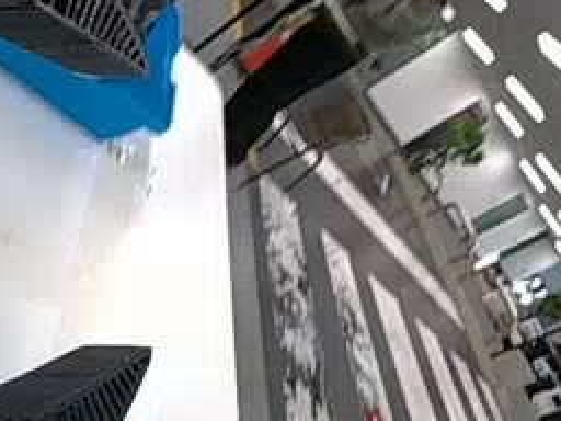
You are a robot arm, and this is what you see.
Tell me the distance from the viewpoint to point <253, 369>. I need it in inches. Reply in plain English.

Point <253, 369> appears at a camera distance of 75.5 inches.

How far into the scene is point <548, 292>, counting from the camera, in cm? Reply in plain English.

Looking through the camera, point <548, 292> is about 673.5 centimetres away.

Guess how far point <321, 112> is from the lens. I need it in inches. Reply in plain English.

Measured from the camera, point <321, 112> is 106.4 inches away.

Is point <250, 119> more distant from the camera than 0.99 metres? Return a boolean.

true

